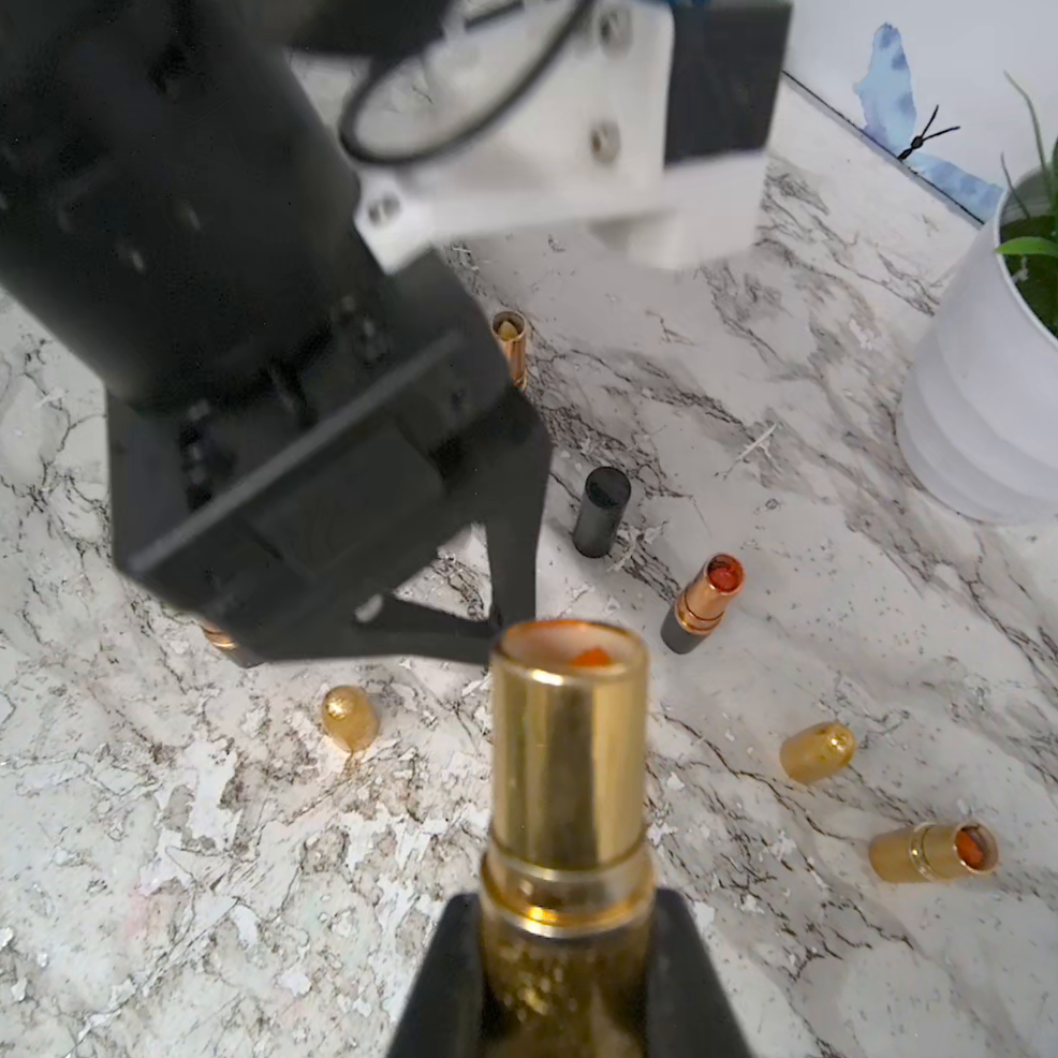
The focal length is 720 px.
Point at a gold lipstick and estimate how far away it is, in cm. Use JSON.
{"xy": [564, 862], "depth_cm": 7.2}
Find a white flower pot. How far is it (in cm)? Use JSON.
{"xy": [1023, 437], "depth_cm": 29.8}
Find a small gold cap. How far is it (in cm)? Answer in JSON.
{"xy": [350, 718], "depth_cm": 27.4}
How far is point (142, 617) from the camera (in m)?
0.306
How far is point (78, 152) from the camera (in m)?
0.083
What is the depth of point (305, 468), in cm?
10.5
